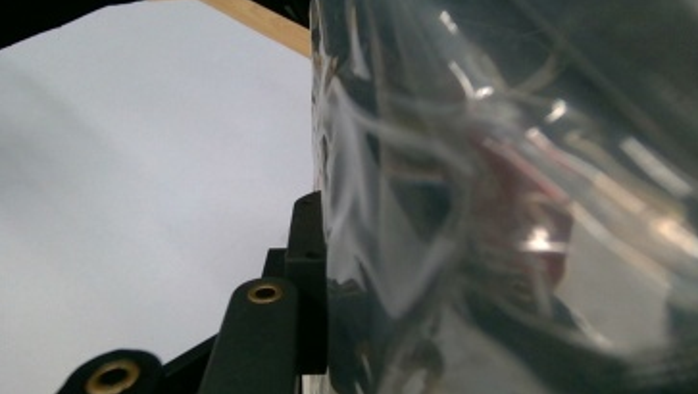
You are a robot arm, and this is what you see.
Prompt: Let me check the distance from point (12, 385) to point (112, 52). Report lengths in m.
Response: 0.42 metres

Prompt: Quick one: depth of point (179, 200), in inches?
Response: 16 inches

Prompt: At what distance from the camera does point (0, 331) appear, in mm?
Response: 309 millimetres

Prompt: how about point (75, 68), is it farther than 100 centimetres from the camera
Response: no

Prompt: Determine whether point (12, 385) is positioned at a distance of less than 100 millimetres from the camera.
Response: no

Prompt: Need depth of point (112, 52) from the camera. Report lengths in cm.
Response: 53 centimetres

